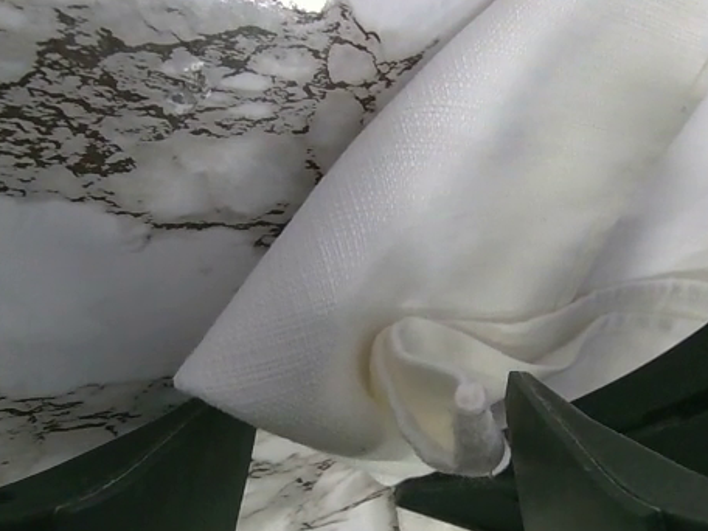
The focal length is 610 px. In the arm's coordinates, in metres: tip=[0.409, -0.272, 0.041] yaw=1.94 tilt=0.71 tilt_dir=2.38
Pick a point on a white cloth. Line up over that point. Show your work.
White cloth: at (474, 424)
Where the gripper would land: (380, 386)
Offset right in the image ≈ 0.009 m
Offset up in the image ≈ 0.000 m
Image right, in the arm's axes = (cos(yaw), sin(yaw)) = (cos(1.94), sin(1.94)) = (-0.361, 0.933)
Image up, in the arm's axes = (-sin(yaw), cos(yaw)) = (-0.933, -0.361)
Move = offset right × image right + offset up × image up = 0.009 × (-0.361, 0.933) + 0.000 × (-0.933, -0.361) = (-0.003, 0.008) m
Goal = tip + move = (0.409, -0.272) + (-0.003, 0.008) = (0.406, -0.264) m
Length of the move = √((-0.003)² + 0.008²) = 0.009 m
Lined up before moving (within 0.02 m)? 0.009 < 0.02, so yes
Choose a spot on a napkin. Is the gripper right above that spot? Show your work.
Napkin: at (527, 194)
Where the gripper would land: (380, 386)
Offset right in the image ≈ 0.063 m
Offset up in the image ≈ 0.029 m
Image right, in the arm's axes = (cos(yaw), sin(yaw)) = (cos(1.94), sin(1.94)) = (-0.361, 0.933)
Image up, in the arm's axes = (-sin(yaw), cos(yaw)) = (-0.933, -0.361)
Move = offset right × image right + offset up × image up = 0.063 × (-0.361, 0.933) + 0.029 × (-0.933, -0.361) = (-0.050, 0.048) m
Goal = tip + move = (0.409, -0.272) + (-0.050, 0.048) = (0.359, -0.224) m
Length of the move = √((-0.050)² + 0.048²) = 0.069 m
Lined up (within 0.02 m)? 0.069 ≥ 0.02, so no
